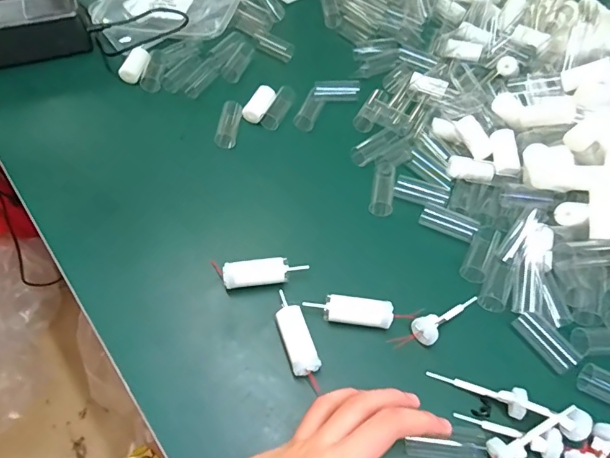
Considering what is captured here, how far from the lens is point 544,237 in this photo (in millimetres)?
382

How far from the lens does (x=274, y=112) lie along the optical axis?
0.47 m

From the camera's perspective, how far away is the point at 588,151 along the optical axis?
1.309 feet

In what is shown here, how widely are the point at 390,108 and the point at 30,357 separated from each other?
877mm

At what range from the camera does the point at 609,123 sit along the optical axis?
0.41 m

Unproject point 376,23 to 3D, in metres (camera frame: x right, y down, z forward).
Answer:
(0.090, -0.258, 0.572)

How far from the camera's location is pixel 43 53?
0.51 meters

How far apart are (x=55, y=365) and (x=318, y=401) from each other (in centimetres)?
98.6

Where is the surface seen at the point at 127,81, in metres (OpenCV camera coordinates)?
(-0.197, -0.163, 0.493)

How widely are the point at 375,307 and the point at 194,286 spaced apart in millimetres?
214

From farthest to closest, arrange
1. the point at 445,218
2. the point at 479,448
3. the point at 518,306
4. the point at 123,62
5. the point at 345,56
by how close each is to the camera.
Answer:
1. the point at 345,56
2. the point at 123,62
3. the point at 445,218
4. the point at 518,306
5. the point at 479,448

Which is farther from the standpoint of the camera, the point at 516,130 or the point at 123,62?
the point at 123,62

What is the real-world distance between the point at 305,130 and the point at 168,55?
0.19m

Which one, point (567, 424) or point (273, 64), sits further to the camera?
point (273, 64)

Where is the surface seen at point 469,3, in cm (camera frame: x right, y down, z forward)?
(21.1, -29.0, 58.7)

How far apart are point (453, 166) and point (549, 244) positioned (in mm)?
111

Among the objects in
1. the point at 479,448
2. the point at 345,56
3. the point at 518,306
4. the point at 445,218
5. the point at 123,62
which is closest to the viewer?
the point at 479,448

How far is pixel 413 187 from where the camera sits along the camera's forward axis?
42.5 cm

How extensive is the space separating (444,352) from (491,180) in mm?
175

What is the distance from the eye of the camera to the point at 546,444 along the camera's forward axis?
0.30 metres

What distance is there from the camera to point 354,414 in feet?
0.87

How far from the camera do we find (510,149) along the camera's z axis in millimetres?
429
